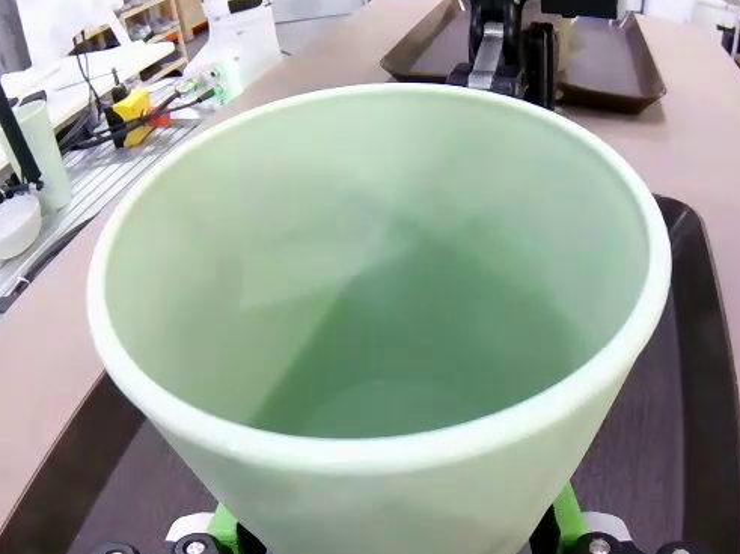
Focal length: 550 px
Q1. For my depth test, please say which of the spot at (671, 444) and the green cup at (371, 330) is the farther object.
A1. spot at (671, 444)

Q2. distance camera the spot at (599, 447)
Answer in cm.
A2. 21.6

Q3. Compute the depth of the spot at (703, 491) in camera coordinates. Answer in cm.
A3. 18.4

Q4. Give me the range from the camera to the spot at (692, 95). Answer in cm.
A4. 51.3

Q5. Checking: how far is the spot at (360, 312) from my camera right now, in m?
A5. 0.137

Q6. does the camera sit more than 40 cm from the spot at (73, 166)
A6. yes

